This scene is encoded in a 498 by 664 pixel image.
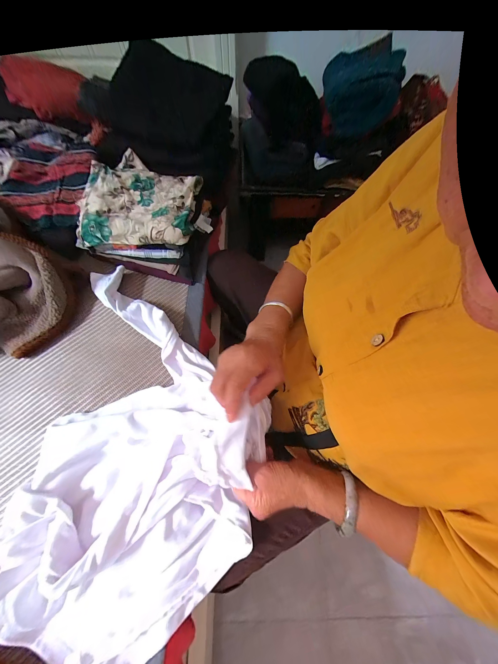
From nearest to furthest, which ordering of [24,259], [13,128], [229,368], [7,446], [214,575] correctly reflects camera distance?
[229,368] < [214,575] < [7,446] < [24,259] < [13,128]

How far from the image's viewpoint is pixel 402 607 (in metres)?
0.60

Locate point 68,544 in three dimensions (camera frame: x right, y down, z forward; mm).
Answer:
(-240, 282, 290)

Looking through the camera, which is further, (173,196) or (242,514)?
(173,196)

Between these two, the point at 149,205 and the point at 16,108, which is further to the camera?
the point at 16,108

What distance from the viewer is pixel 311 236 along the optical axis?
13.75 inches

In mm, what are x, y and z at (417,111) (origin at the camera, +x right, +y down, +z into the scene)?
(445, -583, 577)

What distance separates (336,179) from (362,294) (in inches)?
25.21

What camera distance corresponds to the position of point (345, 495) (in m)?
0.28

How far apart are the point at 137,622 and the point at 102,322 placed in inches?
18.31

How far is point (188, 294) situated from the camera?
49.8cm

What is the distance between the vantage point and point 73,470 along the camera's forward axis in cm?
33.3

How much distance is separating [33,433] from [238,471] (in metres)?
0.38

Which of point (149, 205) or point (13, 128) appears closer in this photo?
point (149, 205)

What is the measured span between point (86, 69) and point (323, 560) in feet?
4.93

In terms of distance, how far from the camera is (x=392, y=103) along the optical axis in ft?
1.74

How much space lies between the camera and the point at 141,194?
46.4cm

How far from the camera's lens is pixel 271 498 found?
11.11 inches

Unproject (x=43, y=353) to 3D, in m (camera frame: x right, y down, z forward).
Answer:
(-0.407, 0.043, 0.432)

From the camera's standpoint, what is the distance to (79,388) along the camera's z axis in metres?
0.41

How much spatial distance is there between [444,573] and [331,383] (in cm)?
21.7

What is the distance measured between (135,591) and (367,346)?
1.401 feet

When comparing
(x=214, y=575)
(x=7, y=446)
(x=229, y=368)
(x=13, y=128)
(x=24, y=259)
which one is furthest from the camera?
(x=13, y=128)
